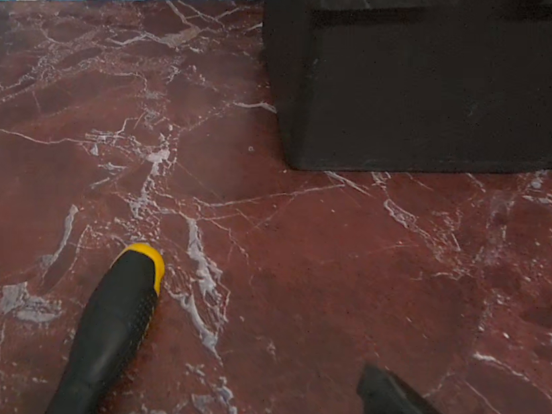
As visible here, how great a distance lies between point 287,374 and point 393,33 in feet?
0.451

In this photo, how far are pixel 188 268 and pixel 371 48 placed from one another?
124 mm

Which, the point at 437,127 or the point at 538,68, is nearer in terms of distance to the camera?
the point at 538,68

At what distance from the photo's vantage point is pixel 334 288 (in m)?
0.229

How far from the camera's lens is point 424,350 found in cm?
21.9

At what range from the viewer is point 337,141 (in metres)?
0.251

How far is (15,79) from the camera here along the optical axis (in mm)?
291

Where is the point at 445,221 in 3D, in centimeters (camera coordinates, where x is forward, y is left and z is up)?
(26.5, -7.9, -0.4)

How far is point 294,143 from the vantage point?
9.95 inches

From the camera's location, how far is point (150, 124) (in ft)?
0.918

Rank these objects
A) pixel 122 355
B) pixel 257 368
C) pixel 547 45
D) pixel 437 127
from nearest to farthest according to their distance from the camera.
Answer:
pixel 122 355, pixel 257 368, pixel 547 45, pixel 437 127

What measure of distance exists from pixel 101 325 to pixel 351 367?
0.101 meters

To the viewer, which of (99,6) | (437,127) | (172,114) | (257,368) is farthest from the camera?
(99,6)

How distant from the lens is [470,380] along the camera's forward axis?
214 mm

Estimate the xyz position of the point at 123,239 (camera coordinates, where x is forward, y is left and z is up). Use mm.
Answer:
(223, 77, -16)

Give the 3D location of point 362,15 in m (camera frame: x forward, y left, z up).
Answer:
(0.193, -0.033, 0.073)

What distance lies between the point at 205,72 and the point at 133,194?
120 millimetres

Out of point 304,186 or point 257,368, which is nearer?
point 257,368

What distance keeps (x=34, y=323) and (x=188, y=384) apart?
7.2 centimetres

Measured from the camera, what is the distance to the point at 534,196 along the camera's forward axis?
0.285m

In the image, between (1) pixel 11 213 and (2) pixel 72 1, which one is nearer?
(1) pixel 11 213

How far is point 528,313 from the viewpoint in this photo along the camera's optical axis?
240 mm
